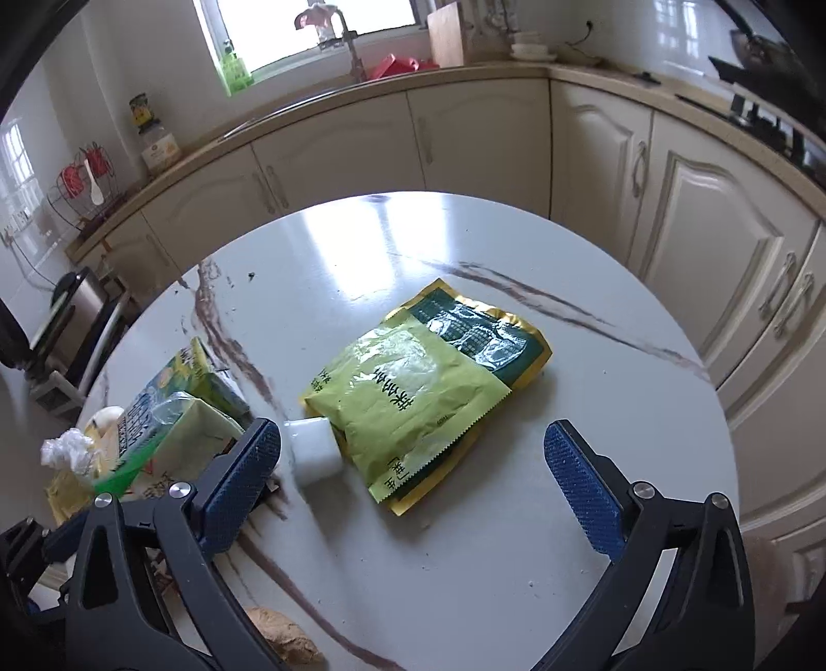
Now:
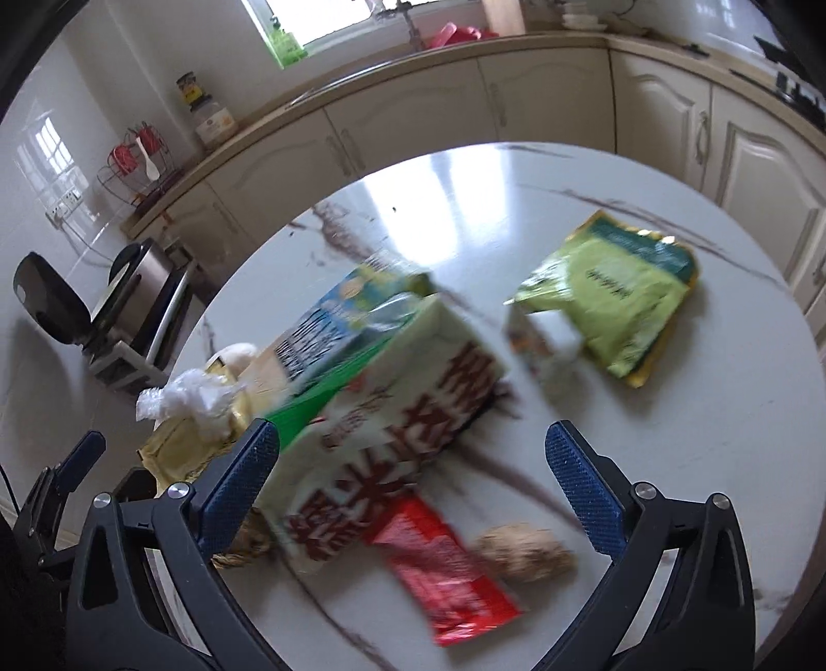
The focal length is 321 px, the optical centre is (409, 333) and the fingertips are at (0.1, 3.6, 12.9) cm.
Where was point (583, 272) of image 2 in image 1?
[371, 371]
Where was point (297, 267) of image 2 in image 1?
[170, 330]
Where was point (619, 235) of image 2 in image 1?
[447, 314]
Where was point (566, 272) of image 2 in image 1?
[353, 369]
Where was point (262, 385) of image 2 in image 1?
[107, 454]
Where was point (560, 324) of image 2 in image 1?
[319, 437]
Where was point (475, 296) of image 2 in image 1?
[279, 383]
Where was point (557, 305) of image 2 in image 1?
[326, 412]
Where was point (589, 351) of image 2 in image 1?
[355, 466]
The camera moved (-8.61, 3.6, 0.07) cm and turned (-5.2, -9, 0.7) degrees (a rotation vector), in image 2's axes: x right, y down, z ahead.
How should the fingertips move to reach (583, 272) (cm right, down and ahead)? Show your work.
Same point in image 1: (371, 371)
Lens distortion: too large to triangulate
Estimated depth: about 14.6 cm
Right of the camera: about 9.0 cm
Down from the camera: about -3.1 cm
From the fingertips = (right, down, depth) - fingertips = (9.0, -3.1, 14.6) - (0.1, 3.6, 12.9) = (8.9, -6.7, 1.7) cm
Between the fingers? no
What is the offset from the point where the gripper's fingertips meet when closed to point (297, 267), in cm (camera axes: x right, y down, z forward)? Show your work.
Same point in image 1: (170, 330)
Lens distortion: too large to triangulate
Estimated depth: about 27.2 cm
Right of the camera: about -10.1 cm
Down from the camera: about -6.0 cm
From the fingertips = (right, down, depth) - fingertips = (-10.1, -6.0, 27.2) - (0.1, 3.6, 12.9) = (-10.2, -9.6, 14.3) cm
Between the fingers? no
